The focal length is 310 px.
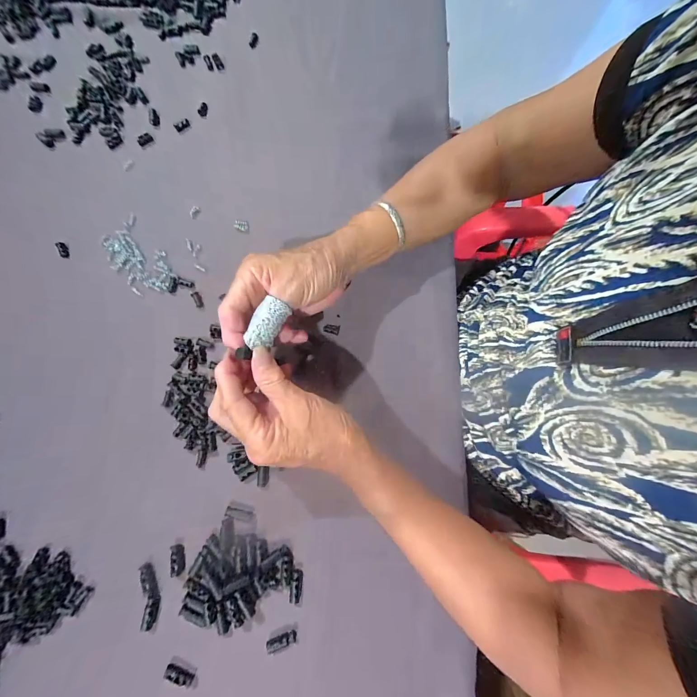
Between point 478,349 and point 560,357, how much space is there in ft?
0.307

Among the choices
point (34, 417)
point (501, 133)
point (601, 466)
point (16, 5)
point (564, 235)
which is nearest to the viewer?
point (601, 466)

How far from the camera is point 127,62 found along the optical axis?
1.281 ft

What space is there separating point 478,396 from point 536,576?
15.0cm

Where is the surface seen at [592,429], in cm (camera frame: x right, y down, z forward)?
(15.2, 5.0, 19.0)

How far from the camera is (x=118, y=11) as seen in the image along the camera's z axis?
407mm

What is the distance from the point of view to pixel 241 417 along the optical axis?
21.9cm

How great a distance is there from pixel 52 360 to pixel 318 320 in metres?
0.576

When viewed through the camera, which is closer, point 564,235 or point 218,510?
point 564,235

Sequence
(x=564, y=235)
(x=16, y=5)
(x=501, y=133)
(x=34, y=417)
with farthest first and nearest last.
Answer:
1. (x=34, y=417)
2. (x=16, y=5)
3. (x=501, y=133)
4. (x=564, y=235)

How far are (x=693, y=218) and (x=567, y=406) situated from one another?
12.1 centimetres

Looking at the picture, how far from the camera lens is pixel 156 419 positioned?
24.71 inches

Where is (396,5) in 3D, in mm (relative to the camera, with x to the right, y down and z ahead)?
(110, -784, 700)

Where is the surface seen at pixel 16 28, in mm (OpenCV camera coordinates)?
(-435, -419, 401)

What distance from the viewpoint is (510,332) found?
274mm

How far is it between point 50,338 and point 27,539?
1.089ft

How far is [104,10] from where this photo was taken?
0.404 metres

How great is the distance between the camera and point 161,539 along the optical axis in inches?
19.96

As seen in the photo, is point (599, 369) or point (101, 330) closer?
point (599, 369)

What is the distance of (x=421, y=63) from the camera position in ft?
2.861

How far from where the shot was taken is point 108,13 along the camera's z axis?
0.404m

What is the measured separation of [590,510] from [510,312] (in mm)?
161

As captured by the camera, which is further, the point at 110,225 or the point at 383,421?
the point at 110,225
